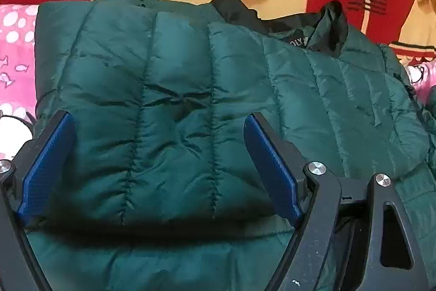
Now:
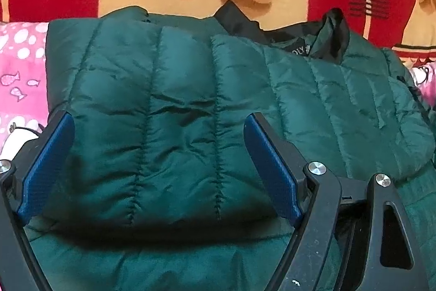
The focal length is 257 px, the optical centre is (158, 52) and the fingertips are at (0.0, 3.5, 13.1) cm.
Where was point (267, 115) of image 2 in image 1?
[264, 109]
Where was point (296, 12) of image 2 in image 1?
[295, 2]
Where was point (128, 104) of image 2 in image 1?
[121, 94]
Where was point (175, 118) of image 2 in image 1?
[170, 110]
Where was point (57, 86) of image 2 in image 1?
[46, 73]
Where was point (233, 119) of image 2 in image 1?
[230, 112]
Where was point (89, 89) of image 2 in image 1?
[79, 77]
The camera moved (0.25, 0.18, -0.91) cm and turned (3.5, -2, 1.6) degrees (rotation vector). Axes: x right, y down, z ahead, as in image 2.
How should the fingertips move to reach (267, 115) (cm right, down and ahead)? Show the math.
Same point in image 1: (264, 109)
Lens distortion: large, but it has little effect on this depth
Without the rotation = (264, 109) rotated by (-3.5, 2, -1.6) degrees = (278, 124)
Parallax in x = 278 - 267 = 11 px
Pixels from centre = 278 - 158 = 120 px
Depth = (focal length · move right - pixels from centre · move ahead) / parallax = (257 · 0.25 - 120 · (-0.91)) / 11 = (64.25 - (-109.2)) / 11 = 173.45 / 11 = 15.8 cm
Right of the camera ≈ 7.2 cm
Down from the camera ≈ 4.2 cm
From the fingertips = (right, down, depth) - fingertips = (7.2, 4.2, 15.8) - (0.0, 3.5, 13.1) = (7.2, 0.7, 2.7) cm
Between the fingers? no
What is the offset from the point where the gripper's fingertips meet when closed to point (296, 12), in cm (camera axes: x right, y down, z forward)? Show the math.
Same point in image 1: (295, 2)
Lens distortion: too large to triangulate
Depth by eye ≈ 29.0 cm
Right of the camera ≈ 17.5 cm
Down from the camera ≈ -5.1 cm
From the fingertips = (right, down, depth) - fingertips = (17.5, -5.1, 29.0) - (0.0, 3.5, 13.1) = (17.5, -8.6, 15.9) cm
Between the fingers? no
